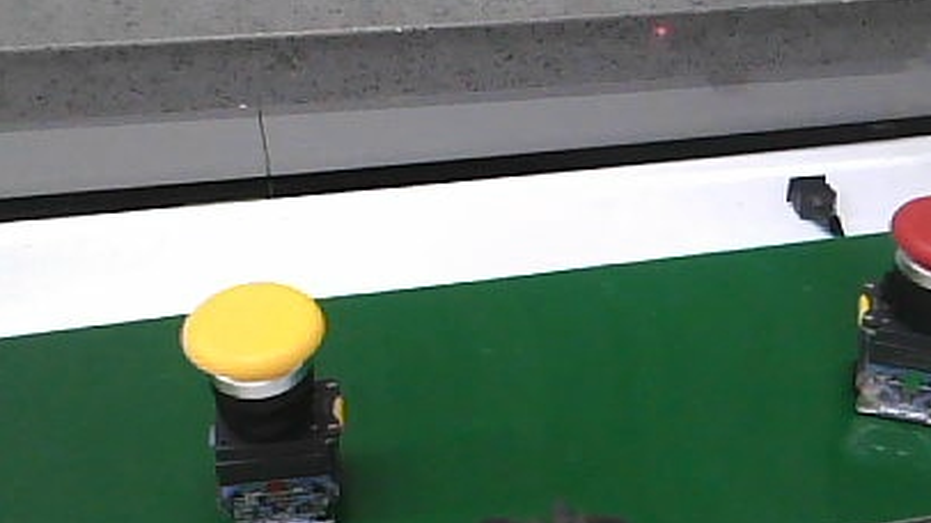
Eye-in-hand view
**Question:** For a two-finger grasp, how wide is the yellow button? Answer in centimeters.
**Answer:** 3.8

**Question:** how far away is the yellow button from the camera in this shot
Answer in centimeters.
**Answer:** 31.0

